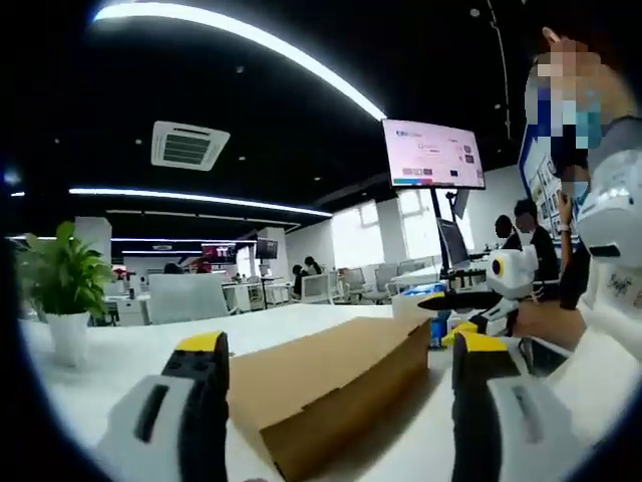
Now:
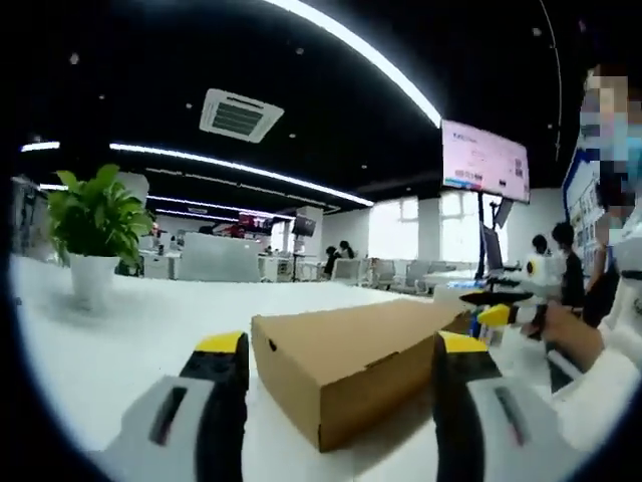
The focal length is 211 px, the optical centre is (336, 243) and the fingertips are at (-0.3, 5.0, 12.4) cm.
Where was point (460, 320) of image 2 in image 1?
[421, 332]
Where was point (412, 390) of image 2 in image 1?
[382, 407]
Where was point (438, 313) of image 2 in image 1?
[396, 328]
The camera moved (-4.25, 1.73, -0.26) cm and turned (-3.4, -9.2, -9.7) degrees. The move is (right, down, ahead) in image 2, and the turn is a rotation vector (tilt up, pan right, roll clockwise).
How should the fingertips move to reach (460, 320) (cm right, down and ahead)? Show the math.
Same point in image 1: (421, 332)
Lens distortion: too large to triangulate
Estimated depth ≈ 25.9 cm
Right of the camera ≈ 18.4 cm
Down from the camera ≈ 11.4 cm
From the fingertips = (right, down, depth) − fingertips = (18.4, 11.4, 25.9) − (-0.3, 5.0, 12.4) = (18.7, 6.4, 13.5) cm
Would closing now pinch that exact spot? no
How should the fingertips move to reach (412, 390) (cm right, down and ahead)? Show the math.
Same point in image 1: (382, 407)
Lens distortion: too large to triangulate
Estimated depth ≈ 18.8 cm
Right of the camera ≈ 8.7 cm
Down from the camera ≈ 16.8 cm
From the fingertips = (right, down, depth) − fingertips = (8.7, 16.8, 18.8) − (-0.3, 5.0, 12.4) = (9.0, 11.8, 6.4) cm
Would closing now pinch that exact spot? no
